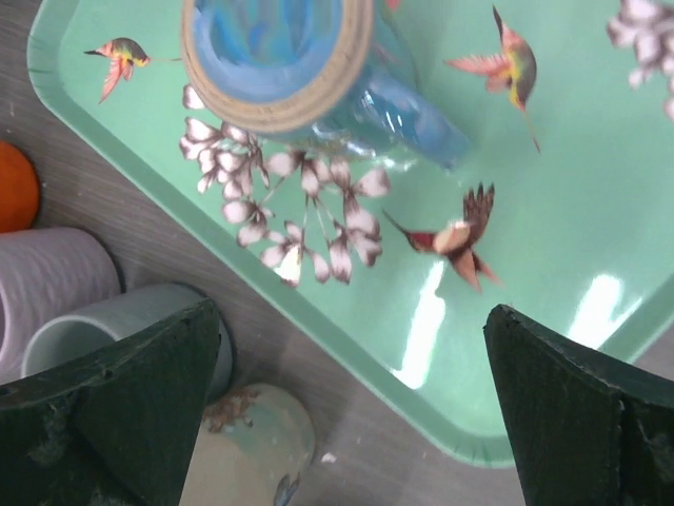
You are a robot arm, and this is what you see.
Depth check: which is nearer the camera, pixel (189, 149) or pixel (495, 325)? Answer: pixel (495, 325)
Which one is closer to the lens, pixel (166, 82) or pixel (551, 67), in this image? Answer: pixel (551, 67)
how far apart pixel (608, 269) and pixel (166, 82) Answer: around 12.2 inches
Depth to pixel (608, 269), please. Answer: around 9.6 inches
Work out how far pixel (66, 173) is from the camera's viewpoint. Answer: around 14.5 inches
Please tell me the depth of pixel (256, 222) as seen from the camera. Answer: around 12.3 inches
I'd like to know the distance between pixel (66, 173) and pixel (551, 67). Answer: around 14.0 inches
